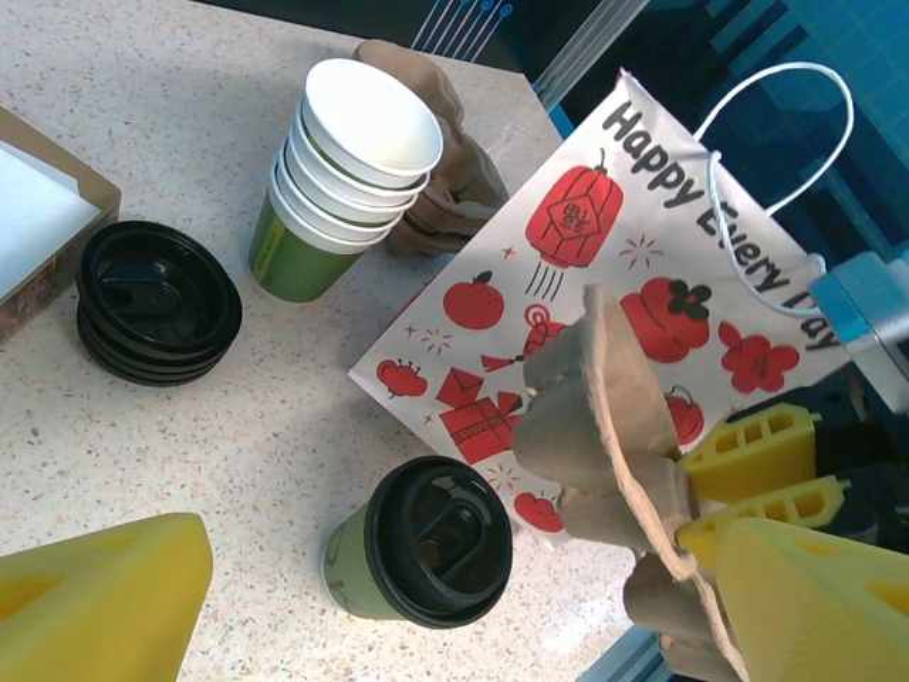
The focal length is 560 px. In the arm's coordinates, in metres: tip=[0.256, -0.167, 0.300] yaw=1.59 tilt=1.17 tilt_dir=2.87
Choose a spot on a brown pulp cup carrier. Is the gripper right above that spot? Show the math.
Brown pulp cup carrier: at (604, 426)
Where the gripper would land: (164, 660)
Offset right in the picture ≈ 0.067 m
Offset up in the picture ≈ 0.050 m
Picture right, in the arm's axes = (cos(yaw), sin(yaw)) = (cos(1.59), sin(1.59)) = (-0.019, 1.000)
Picture up, in the arm's axes = (-sin(yaw), cos(yaw)) = (-1.000, -0.019)
Move = offset right · picture right + offset up · picture up = 0.067 · (-0.019, 1.000) + 0.050 · (-1.000, -0.019) = (-0.051, 0.066) m
New position = tip + move = (0.256, -0.167) + (-0.051, 0.066) = (0.205, -0.101) m
Length of the move = √((-0.051)² + 0.066²) = 0.083 m
Lined up (within 0.02 m)? 0.083 ≥ 0.02, so no
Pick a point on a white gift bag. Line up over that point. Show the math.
White gift bag: at (625, 270)
Where the gripper would land: (164, 660)
Offset right in the picture ≈ 0.136 m
Offset up in the picture ≈ 0.167 m
Picture right, in the arm's axes = (cos(yaw), sin(yaw)) = (cos(1.59), sin(1.59)) = (-0.019, 1.000)
Picture up, in the arm's axes = (-sin(yaw), cos(yaw)) = (-1.000, -0.019)
Move = offset right · picture right + offset up · picture up = 0.136 · (-0.019, 1.000) + 0.167 · (-1.000, -0.019) = (-0.170, 0.133) m
New position = tip + move = (0.256, -0.167) + (-0.170, 0.133) = (0.086, -0.034) m
Length of the move = √((-0.170)² + 0.133²) = 0.216 m
Lined up before the move (within 0.02 m)? 0.216 ≥ 0.02, so no
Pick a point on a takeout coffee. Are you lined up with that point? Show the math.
Takeout coffee: at (421, 547)
Where the gripper would land: (164, 660)
Offset right in the picture ≈ 0.088 m
Offset up in the picture ≈ 0.047 m
Picture right, in the arm's axes = (cos(yaw), sin(yaw)) = (cos(1.59), sin(1.59)) = (-0.019, 1.000)
Picture up, in the arm's axes = (-sin(yaw), cos(yaw)) = (-1.000, -0.019)
Move = offset right · picture right + offset up · picture up = 0.088 · (-0.019, 1.000) + 0.047 · (-1.000, -0.019) = (-0.049, 0.087) m
New position = tip + move = (0.256, -0.167) + (-0.049, 0.087) = (0.207, -0.080) m
Length of the move = √((-0.049)² + 0.087²) = 0.100 m
Lined up (within 0.02 m)? 0.100 ≥ 0.02, so no
